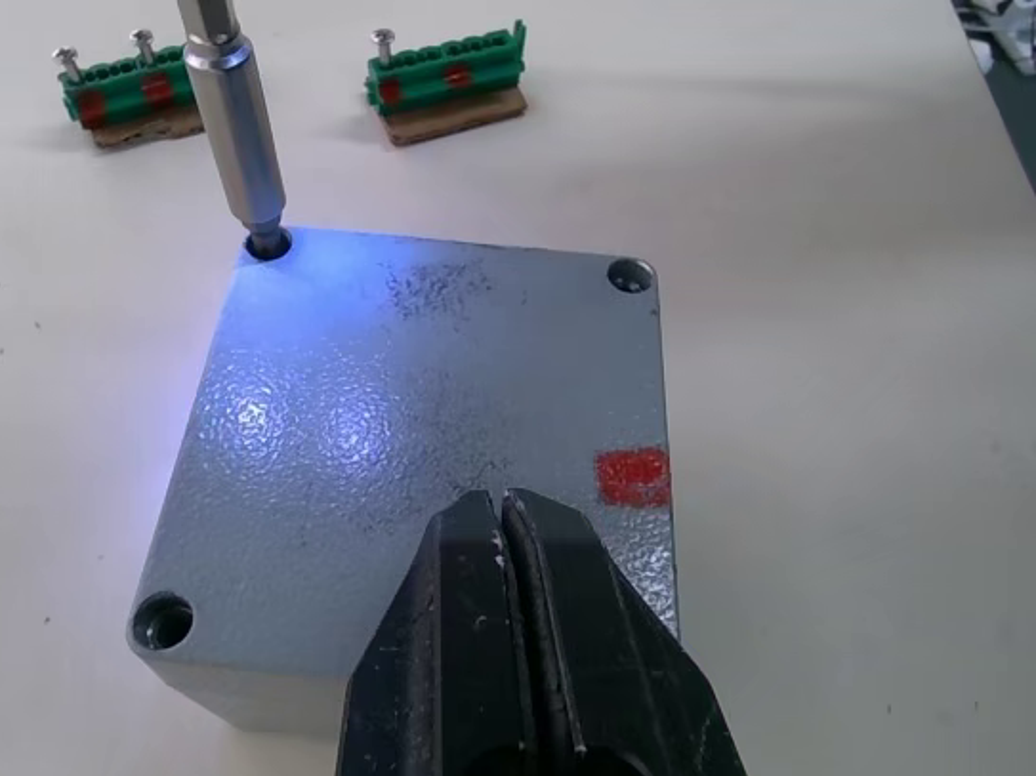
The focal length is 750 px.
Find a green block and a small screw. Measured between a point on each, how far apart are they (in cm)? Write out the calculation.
Green block: pixel (422, 77), depth ≈ 20.6 cm
Small screw: pixel (380, 37), depth ≈ 19.9 cm
Gap across the image ≈ 1.3 cm
Depth gap = 20.6 − 19.9 = 0.7 cm
Straight-line distance = √(gap across the image² + depth gap²) = √(1.3² + 0.7²) = 1.5 cm
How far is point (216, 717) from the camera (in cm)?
13.8
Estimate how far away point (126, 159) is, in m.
0.211
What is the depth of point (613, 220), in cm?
20.2
